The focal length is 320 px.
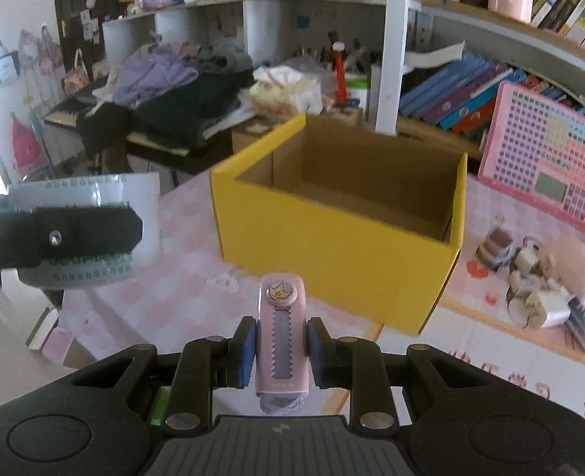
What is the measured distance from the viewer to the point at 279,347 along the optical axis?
11.9 centimetres

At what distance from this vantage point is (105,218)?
10.9 centimetres

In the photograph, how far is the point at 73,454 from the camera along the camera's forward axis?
39 mm

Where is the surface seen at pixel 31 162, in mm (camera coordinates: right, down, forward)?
(-1888, -570, 1806)

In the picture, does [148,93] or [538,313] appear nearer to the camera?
[538,313]

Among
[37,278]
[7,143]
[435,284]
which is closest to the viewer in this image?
[37,278]

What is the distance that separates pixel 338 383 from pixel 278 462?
0.166 feet

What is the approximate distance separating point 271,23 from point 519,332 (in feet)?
3.112

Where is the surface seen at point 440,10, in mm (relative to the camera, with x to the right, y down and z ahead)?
(327, -493, 538)

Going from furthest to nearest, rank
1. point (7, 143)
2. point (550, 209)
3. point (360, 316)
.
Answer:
1. point (7, 143)
2. point (550, 209)
3. point (360, 316)

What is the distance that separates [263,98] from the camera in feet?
1.897

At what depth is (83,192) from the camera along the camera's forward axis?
10.9 cm

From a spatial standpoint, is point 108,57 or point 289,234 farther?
point 108,57

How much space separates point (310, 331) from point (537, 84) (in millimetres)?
710

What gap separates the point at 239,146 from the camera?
58.9 centimetres

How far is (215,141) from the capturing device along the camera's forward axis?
60.0 centimetres

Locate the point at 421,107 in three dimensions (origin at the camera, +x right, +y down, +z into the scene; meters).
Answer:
(0.293, -0.294, 0.663)

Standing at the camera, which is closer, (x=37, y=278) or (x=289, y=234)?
(x=37, y=278)

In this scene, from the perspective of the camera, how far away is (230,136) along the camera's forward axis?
0.613 meters

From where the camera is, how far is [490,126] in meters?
0.585

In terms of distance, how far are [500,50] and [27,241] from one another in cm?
93.4

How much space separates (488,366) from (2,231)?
38.3 cm

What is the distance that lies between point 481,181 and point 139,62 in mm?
801
